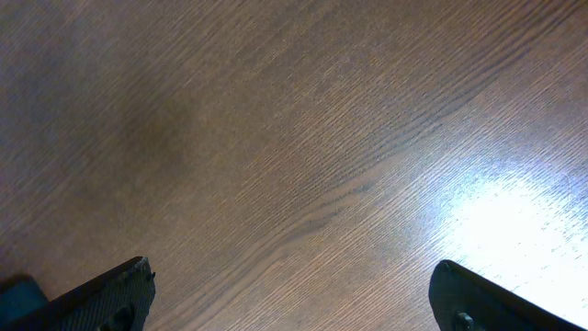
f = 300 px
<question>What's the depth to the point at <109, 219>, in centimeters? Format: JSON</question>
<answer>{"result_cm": 26.9}</answer>
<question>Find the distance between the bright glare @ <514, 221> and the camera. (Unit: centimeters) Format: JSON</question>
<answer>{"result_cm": 25.3}</answer>
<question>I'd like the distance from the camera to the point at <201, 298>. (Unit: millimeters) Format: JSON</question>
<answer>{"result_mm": 270}</answer>
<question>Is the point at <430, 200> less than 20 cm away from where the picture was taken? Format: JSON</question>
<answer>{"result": false}</answer>
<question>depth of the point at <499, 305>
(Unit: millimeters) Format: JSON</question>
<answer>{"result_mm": 65}</answer>
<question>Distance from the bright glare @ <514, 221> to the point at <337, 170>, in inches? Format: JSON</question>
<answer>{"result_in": 6.2}</answer>
